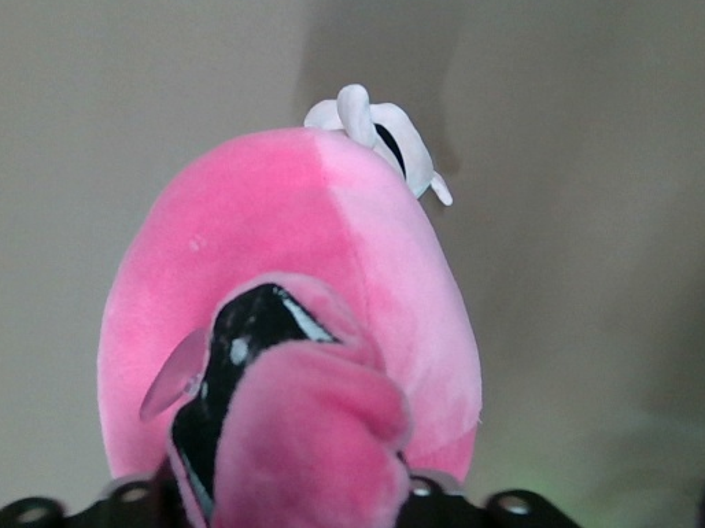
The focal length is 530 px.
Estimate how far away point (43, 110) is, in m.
0.460
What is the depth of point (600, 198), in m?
0.503
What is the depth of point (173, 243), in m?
0.148
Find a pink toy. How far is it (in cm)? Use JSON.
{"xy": [285, 317], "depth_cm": 11.9}
